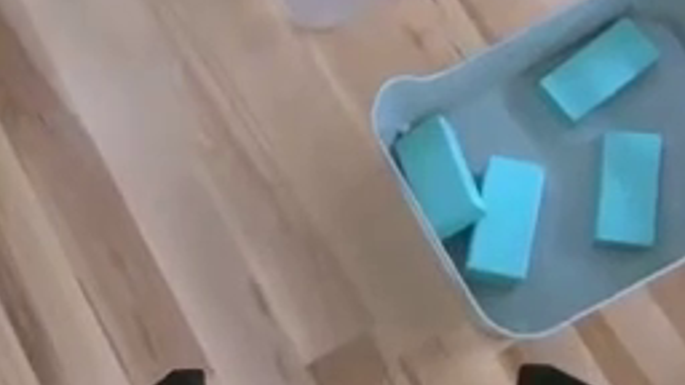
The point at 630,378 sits 17.9 in from the camera.
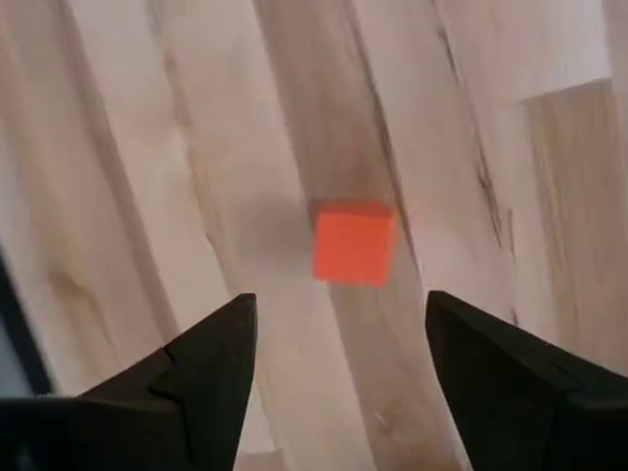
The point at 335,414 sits 8.8 in from the camera.
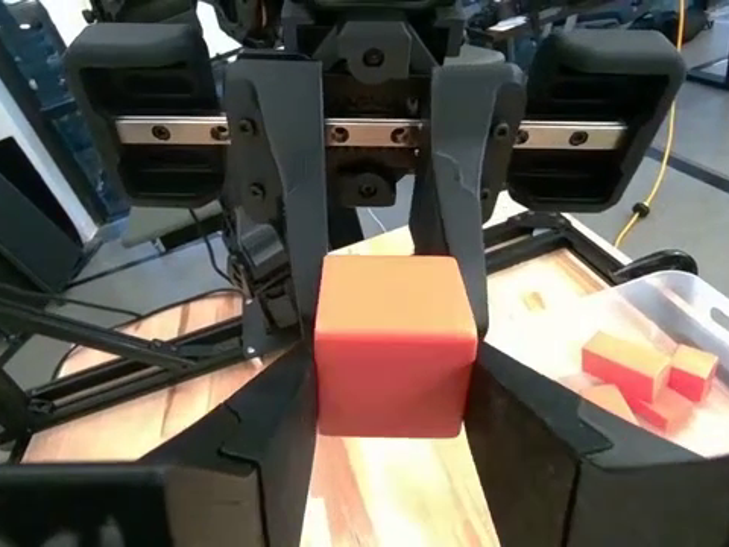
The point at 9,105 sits 112.3 in from the camera.
